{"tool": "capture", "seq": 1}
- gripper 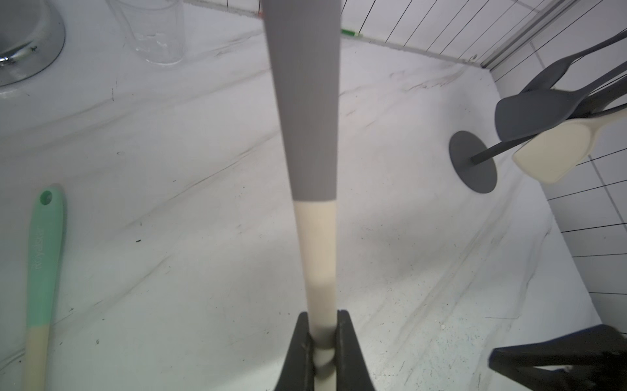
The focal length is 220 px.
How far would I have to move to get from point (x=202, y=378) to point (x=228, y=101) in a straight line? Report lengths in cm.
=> 29.9 centimeters.
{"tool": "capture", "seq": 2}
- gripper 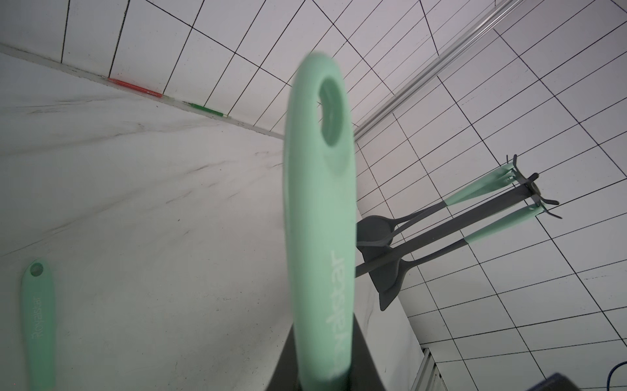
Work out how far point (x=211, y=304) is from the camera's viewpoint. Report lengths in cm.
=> 31.5 centimeters.
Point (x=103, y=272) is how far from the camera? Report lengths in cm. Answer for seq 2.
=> 24.8 centimeters.
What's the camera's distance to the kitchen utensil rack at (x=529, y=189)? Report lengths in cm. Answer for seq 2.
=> 29.2 centimeters.
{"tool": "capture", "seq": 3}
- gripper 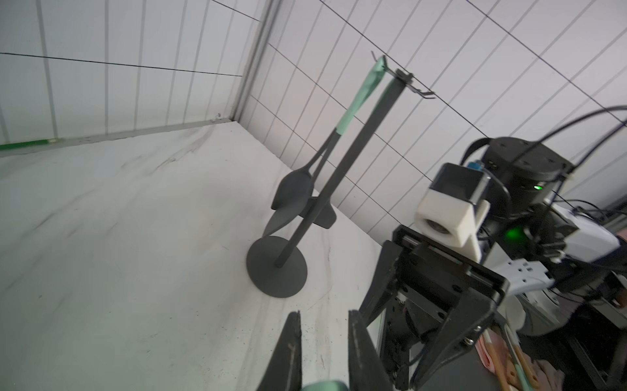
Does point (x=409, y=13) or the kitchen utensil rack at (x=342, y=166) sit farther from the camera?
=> Point (x=409, y=13).
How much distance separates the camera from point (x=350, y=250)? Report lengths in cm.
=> 64.5 centimeters.
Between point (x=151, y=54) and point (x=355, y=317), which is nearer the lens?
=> Point (x=355, y=317).
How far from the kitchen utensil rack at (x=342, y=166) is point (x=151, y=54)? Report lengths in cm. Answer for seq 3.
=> 47.2 centimeters.
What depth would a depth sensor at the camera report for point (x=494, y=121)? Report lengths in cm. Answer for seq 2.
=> 61.1 centimeters.
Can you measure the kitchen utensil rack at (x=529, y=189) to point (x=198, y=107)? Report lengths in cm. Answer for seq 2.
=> 60.5 centimeters.
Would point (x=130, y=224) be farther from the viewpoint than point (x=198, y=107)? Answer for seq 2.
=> No.
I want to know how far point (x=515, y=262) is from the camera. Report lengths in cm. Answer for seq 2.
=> 57.3 centimeters.
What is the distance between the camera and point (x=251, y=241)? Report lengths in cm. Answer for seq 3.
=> 47.4 centimeters.
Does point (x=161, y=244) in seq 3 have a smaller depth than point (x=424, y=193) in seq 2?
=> Yes.
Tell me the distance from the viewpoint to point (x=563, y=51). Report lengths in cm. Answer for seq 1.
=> 53.1 centimeters.
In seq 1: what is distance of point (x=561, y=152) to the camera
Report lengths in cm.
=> 33.8 centimeters.
